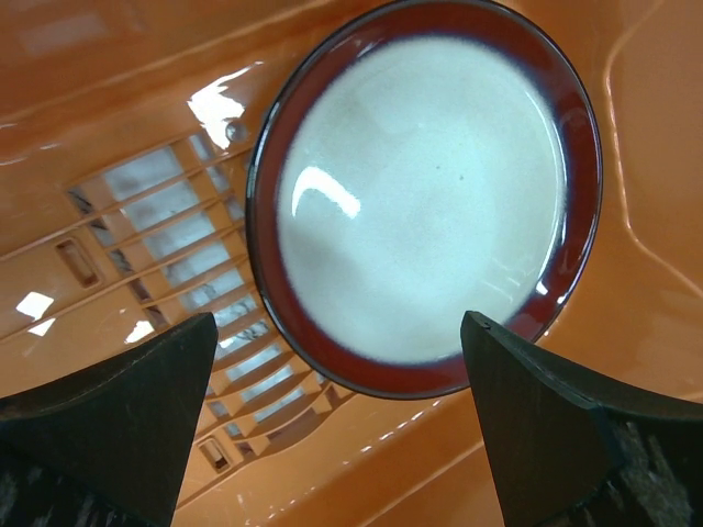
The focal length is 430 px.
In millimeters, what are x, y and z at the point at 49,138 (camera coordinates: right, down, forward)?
(-127, -53, 177)

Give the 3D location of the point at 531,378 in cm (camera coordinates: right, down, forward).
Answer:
(3.7, 2.4, 9.0)

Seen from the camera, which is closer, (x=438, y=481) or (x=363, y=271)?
(x=363, y=271)

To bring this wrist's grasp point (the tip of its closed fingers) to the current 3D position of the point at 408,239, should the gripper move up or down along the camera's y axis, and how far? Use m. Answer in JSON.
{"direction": "up", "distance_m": 0.034}

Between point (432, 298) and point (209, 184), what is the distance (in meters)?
0.134

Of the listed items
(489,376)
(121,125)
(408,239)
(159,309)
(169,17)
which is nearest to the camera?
(489,376)

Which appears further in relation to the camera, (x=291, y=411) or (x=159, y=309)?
(x=291, y=411)

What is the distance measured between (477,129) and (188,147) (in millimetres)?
150

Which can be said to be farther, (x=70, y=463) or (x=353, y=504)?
(x=353, y=504)

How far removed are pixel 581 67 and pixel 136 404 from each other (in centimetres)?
25.9

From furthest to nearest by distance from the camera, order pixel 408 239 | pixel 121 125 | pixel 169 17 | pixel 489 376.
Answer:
pixel 408 239 > pixel 121 125 > pixel 169 17 > pixel 489 376

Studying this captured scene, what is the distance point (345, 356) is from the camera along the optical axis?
0.227 m

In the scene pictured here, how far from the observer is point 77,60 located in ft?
0.528

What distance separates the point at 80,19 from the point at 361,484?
28.1 centimetres

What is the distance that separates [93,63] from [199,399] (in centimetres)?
13.3

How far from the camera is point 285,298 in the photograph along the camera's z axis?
20.9 cm

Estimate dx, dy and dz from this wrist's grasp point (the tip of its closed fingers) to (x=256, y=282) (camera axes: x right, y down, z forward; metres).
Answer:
(-0.040, -0.012, 0.053)

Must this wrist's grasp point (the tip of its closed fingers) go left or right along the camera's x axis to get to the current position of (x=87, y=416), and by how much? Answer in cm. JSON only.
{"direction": "left", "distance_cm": 4.3}

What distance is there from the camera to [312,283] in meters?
0.215

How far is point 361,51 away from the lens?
0.191 meters

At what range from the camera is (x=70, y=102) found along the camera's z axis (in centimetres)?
16.4

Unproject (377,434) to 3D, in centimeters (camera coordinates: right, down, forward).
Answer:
(1.5, 11.0, 28.2)

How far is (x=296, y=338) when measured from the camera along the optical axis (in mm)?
214

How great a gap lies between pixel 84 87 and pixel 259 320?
133mm

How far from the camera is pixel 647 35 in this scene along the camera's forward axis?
0.647ft

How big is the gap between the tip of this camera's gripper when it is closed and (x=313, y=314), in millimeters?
70

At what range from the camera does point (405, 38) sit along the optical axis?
0.198m
